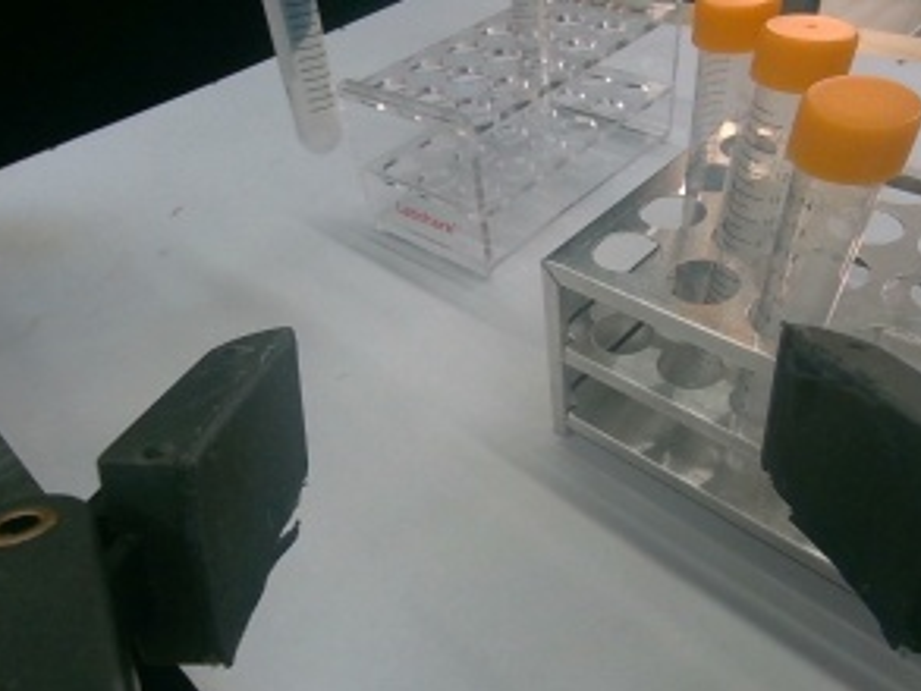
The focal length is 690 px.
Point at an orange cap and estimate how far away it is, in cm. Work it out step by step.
Location: (859, 114)
Endpoints: (799, 110), (909, 147)
Apparent size = √((909 − 799)² + (147 − 110)²) = 116 px
Real size ≈ 2.0 cm
Depth = focal length × real size / apparent size = 690 × 2.0 / 116 = 11.9 cm
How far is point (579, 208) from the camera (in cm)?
33.7
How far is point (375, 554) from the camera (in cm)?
21.4
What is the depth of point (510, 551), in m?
0.210
